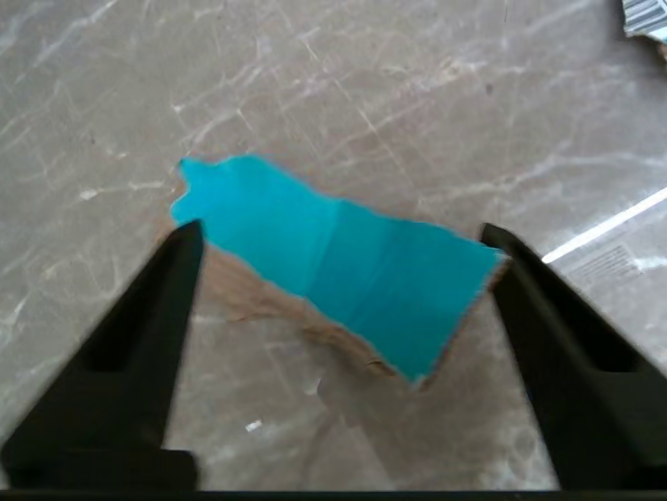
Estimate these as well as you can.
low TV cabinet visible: No.
sensor-to-surface at (373,416) distance: 14 centimetres.
the surface at (477,328) distance to camera: 14 centimetres.
